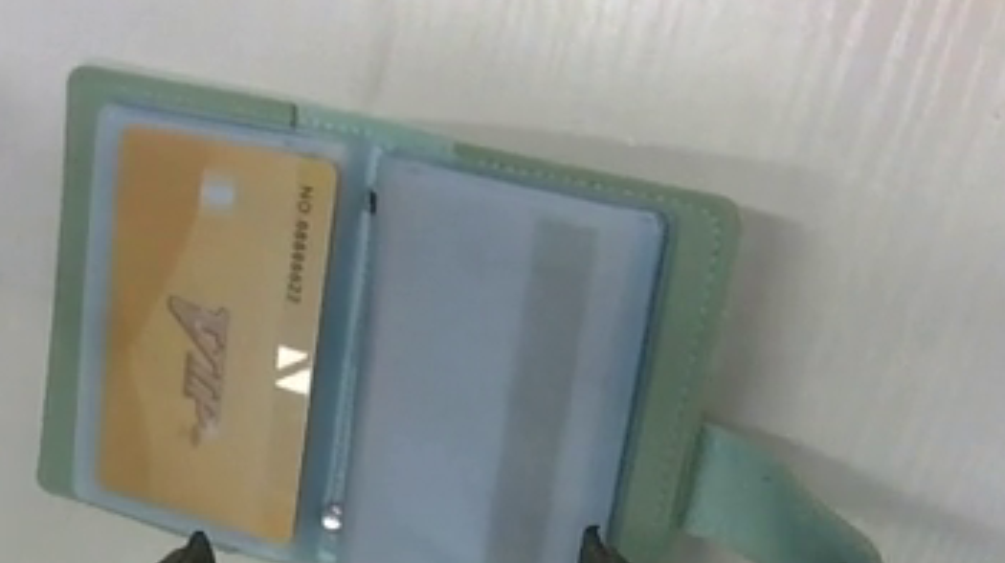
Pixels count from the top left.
What's the biggest dimension of the gold card at (x=219, y=262)?
A. 85 mm B. 187 mm C. 410 mm

A

So how far away from us is the card holder at (x=391, y=357) in this picture?
A. 236 mm B. 52 mm C. 111 mm D. 24 mm

A

